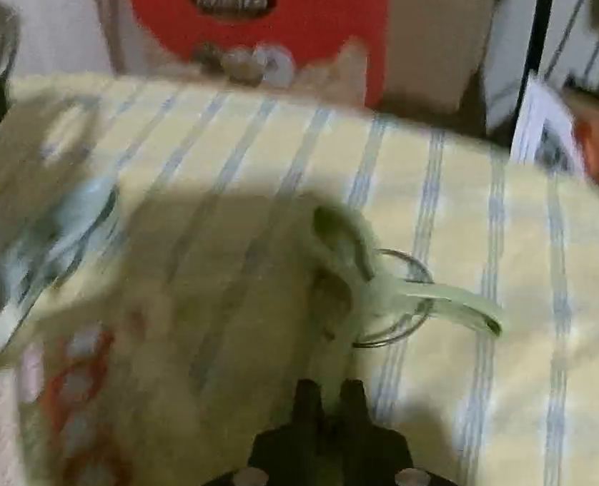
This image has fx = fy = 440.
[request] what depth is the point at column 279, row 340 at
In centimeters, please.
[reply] Somewhere near 13.4 centimeters.
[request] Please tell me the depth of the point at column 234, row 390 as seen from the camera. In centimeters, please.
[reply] That's 12.4 centimeters.
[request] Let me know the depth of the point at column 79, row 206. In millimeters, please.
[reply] Roughly 167 millimeters.
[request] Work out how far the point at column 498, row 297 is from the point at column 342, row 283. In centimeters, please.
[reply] It's about 5.5 centimeters.
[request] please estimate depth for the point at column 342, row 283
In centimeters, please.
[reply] The camera is 14.6 centimeters from the point at column 342, row 283.
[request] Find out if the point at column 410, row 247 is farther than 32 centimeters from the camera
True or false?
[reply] false
